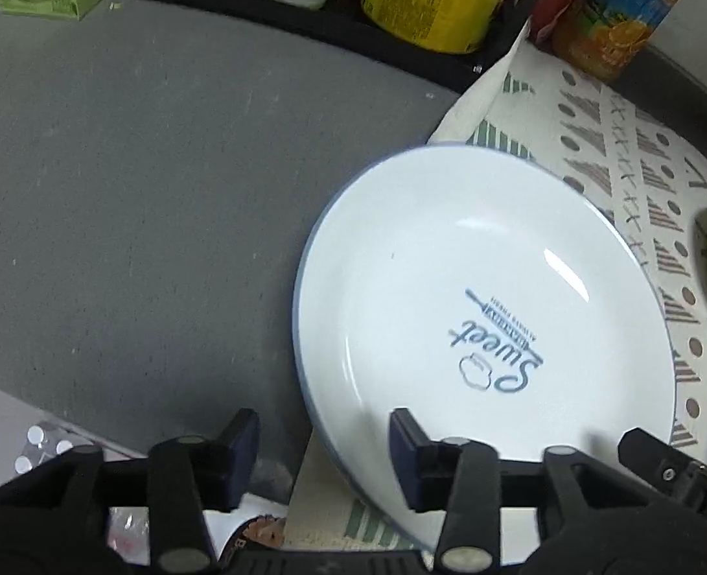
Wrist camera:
Relative to the camera, is the point at [120, 176] nearer than the patterned cloth at [623, 145]?
Answer:
yes
The patterned cloth at [623, 145] is how far from the grey counter at [72, 184], in cm? Just the number.
Answer:
41.6
Check whether the distance from the camera to the grey counter at [72, 184] is below 11 centimetres.
Answer:
no
Find the depth of the point at [411, 224]. Give it in cm. Just the number.
Answer:
22.4
Find out if the point at [170, 168] is farther than 10 centimetres from the camera
Answer:
yes
